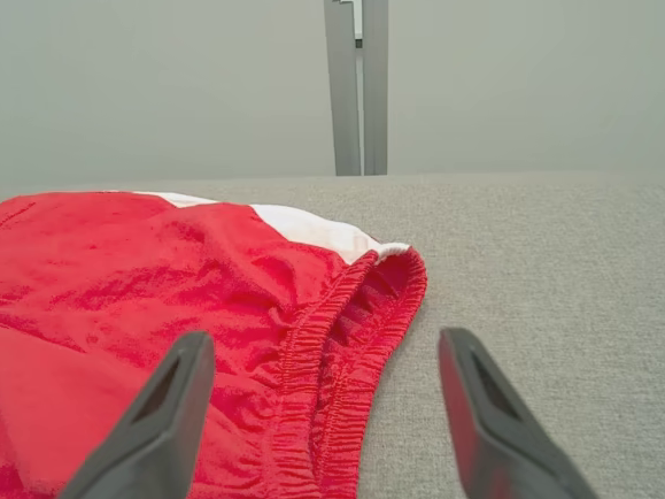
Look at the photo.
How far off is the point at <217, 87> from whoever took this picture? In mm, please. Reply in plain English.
Approximately 783 mm.
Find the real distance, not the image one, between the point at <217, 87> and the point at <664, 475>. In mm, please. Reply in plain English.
Estimated: 704 mm.
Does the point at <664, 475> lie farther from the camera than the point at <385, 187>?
No
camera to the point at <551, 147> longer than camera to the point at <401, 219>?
Yes
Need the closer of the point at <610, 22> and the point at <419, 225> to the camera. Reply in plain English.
the point at <419, 225>
